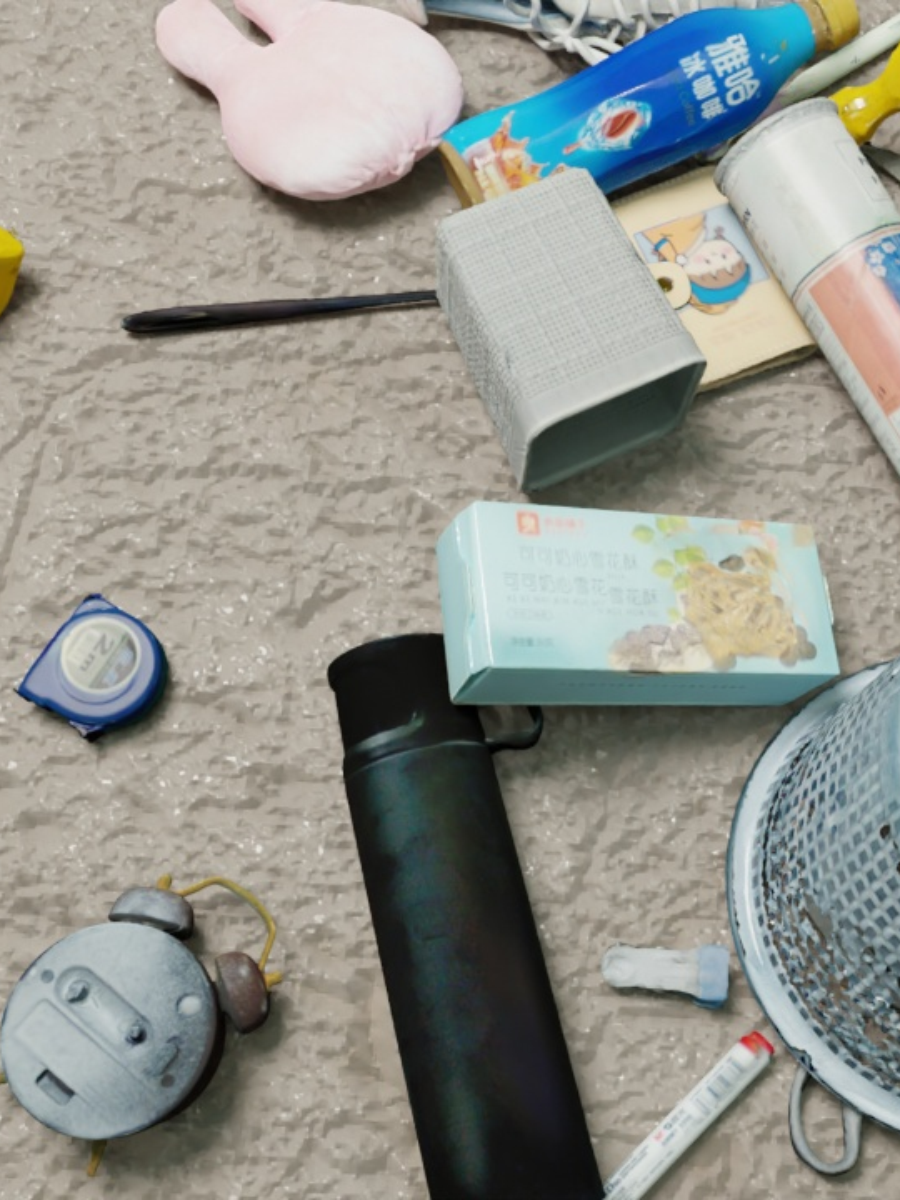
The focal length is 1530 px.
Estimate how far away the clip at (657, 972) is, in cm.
66.4
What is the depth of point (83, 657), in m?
0.669
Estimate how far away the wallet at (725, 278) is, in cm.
77.8
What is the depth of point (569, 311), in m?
0.673
